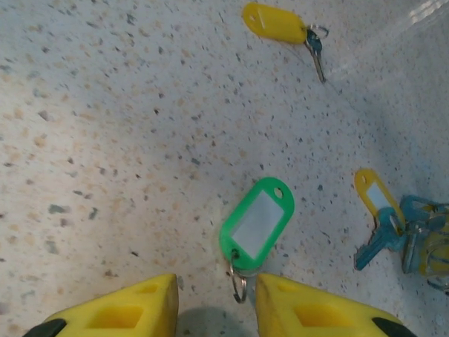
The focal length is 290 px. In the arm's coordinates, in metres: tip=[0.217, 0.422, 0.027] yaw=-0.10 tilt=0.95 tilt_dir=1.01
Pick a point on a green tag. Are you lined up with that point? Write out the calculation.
Green tag: pixel (250, 232)
Where the gripper would land if lowered straight down: (196, 288)
Offset right in the image: about 0.023 m
Offset up in the image: about 0.021 m
Image right, in the arm's axes = (cos(yaw), sin(yaw)) = (cos(-0.10), sin(-0.10)) = (0.995, -0.100)
Image up, in the arm's axes = (-sin(yaw), cos(yaw)) = (0.100, 0.995)
Move = offset right * image right + offset up * image up = 0.023 * (0.995, -0.100) + 0.021 * (0.100, 0.995) = (0.025, 0.019) m
Target = tip + move = (0.217, 0.422) + (0.025, 0.019) = (0.242, 0.441) m
Length of the move = sqrt(0.025^2 + 0.019^2) = 0.031 m
Lined up (within 0.02 m)? 0.031 >= 0.02, so no
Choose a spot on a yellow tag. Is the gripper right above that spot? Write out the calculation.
Yellow tag: pixel (269, 21)
Where the gripper would land if lowered straight down: (196, 288)
Offset right in the image: about 0.042 m
Offset up in the image: about 0.146 m
Image right, in the arm's axes = (cos(yaw), sin(yaw)) = (cos(-0.10), sin(-0.10)) = (0.995, -0.100)
Image up, in the arm's axes = (-sin(yaw), cos(yaw)) = (0.100, 0.995)
Move = offset right * image right + offset up * image up = 0.042 * (0.995, -0.100) + 0.146 * (0.100, 0.995) = (0.056, 0.141) m
Target = tip + move = (0.217, 0.422) + (0.056, 0.141) = (0.273, 0.563) m
Length of the move = sqrt(0.056^2 + 0.141^2) = 0.152 m
Lined up (within 0.02 m)? 0.152 >= 0.02, so no
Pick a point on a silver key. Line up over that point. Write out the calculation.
Silver key: pixel (312, 43)
Where the gripper would land if lowered straight down: (196, 288)
Offset right in the image: about 0.080 m
Offset up in the image: about 0.151 m
Image right, in the arm's axes = (cos(yaw), sin(yaw)) = (cos(-0.10), sin(-0.10)) = (0.995, -0.100)
Image up, in the arm's axes = (-sin(yaw), cos(yaw)) = (0.100, 0.995)
Move = offset right * image right + offset up * image up = 0.080 * (0.995, -0.100) + 0.151 * (0.100, 0.995) = (0.095, 0.142) m
Target = tip + move = (0.217, 0.422) + (0.095, 0.142) = (0.312, 0.564) m
Length of the move = sqrt(0.095^2 + 0.142^2) = 0.171 m
Lined up to begin with (within 0.02 m)? 0.171 >= 0.02, so no
